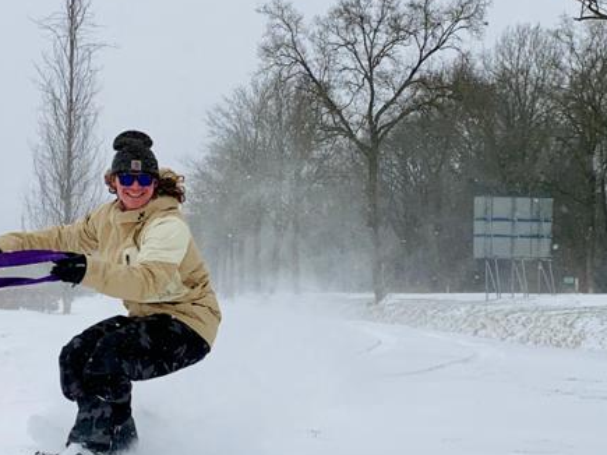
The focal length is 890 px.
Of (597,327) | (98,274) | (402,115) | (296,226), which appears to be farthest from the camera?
(296,226)

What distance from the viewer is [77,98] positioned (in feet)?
78.3

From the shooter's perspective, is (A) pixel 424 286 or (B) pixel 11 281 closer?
(B) pixel 11 281

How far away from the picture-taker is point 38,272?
117 ft

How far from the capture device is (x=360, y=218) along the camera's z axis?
186 feet

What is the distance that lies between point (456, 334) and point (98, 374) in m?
21.9

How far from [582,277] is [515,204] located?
21.7 m

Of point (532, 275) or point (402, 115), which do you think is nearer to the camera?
point (402, 115)

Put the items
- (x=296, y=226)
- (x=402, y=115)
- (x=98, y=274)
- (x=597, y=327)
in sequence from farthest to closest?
(x=296, y=226) > (x=402, y=115) > (x=597, y=327) > (x=98, y=274)

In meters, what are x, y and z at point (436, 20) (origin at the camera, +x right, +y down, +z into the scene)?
(5.16, -8.09, 35.67)

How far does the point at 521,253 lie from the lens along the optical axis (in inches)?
1211

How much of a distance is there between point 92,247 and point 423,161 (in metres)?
54.2

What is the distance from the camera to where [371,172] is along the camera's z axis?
3573 cm

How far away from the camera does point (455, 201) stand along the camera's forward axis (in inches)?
2240

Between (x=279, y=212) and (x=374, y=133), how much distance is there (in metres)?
15.9

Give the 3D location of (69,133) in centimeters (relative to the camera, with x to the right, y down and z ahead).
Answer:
(-626, -251, 2366)

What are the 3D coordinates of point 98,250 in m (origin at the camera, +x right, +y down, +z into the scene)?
(-1.20, 0.14, 5.17)

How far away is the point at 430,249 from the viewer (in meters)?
57.0

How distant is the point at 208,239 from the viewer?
214ft

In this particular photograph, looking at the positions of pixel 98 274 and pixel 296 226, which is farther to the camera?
pixel 296 226

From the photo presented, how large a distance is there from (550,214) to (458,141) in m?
26.0

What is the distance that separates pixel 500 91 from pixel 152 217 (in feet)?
173

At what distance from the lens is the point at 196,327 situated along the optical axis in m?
4.61
